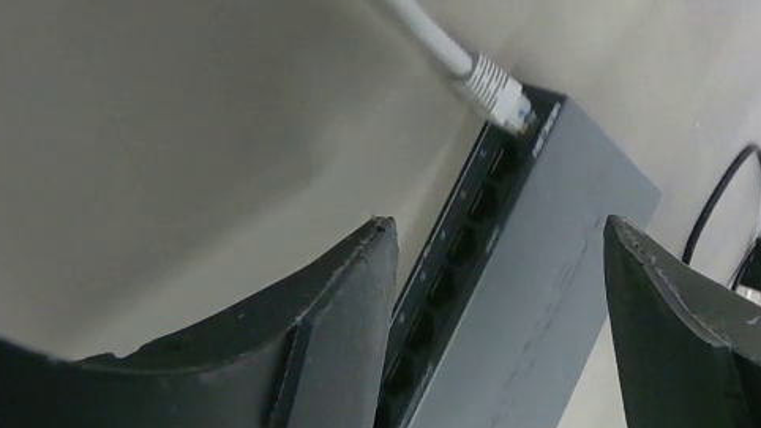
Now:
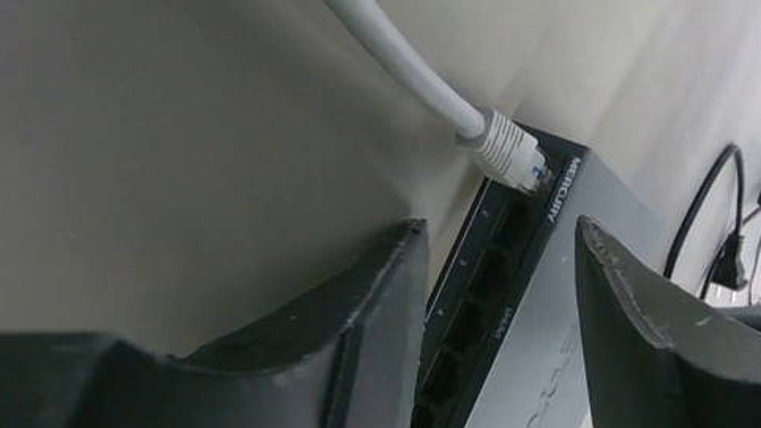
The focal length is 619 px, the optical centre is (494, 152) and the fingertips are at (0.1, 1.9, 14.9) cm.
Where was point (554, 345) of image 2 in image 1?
[546, 279]
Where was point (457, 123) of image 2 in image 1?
[445, 58]
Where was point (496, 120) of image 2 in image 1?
[482, 61]
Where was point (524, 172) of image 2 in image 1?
[511, 112]
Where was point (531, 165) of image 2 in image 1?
[517, 107]
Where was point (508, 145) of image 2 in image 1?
[493, 84]
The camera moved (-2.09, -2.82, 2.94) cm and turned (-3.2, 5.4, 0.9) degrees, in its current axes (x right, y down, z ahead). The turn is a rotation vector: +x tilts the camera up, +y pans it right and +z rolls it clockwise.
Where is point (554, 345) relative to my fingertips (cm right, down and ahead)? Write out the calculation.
In image 1: (546, 279)
Lens distortion: small
Corrected for the turn = (546, 279) rotated by (3.2, -5.4, -0.9) degrees = (489, 243)
Shift in y = 243 - 345 = -102 px
Pixels from centre = 243 - 152 = 91 px
Depth = (focal length × move down - pixels from centre × move ahead) / shift = (619 × (-2.82) - 91 × 2.94) / (-102) = (-1745.58 - 267.54) / (-102) = -2013.12 / (-102) = 19.7 cm
Right of the camera = (x - centre x) × depth / focal length = (554 - 494) × 19.7 / 619 = 1.9 cm
Down from the camera = (y - centre y) × depth / focal length = (345 - 152) × 19.7 / 619 = 6.1 cm
From the fingertips = (right, down, depth) - fingertips = (1.9, 6.1, 19.7) - (0.1, 1.9, 14.9) = (1.8, 4.2, 4.8) cm
Would closing now pinch that exact spot? no
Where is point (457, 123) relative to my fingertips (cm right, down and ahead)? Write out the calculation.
In image 1: (445, 58)
Lens distortion: small
Corrected for the turn = (445, 58) rotated by (3.2, -5.4, -0.9) degrees = (383, 22)
Shift in y = 22 - 123 = -101 px
Pixels from centre = 22 - 152 = -130 px
Depth = (focal length × move down - pixels from centre × move ahead) / shift = (619 × (-2.82) - (-130) × 2.94) / (-101) = (-1745.58 - (-382.2)) / (-101) = -1363.38 / (-101) = 13.5 cm
Right of the camera = (x - centre x) × depth / focal length = (457 - 494) × 13.5 / 619 = -0.8 cm
Down from the camera = (y - centre y) × depth / focal length = (123 - 152) × 13.5 / 619 = -0.6 cm
From the fingertips = (right, down, depth) - fingertips = (-0.8, -0.6, 13.5) - (0.1, 1.9, 14.9) = (-0.9, -2.5, -1.4) cm
Would closing now pinch that exact spot? no
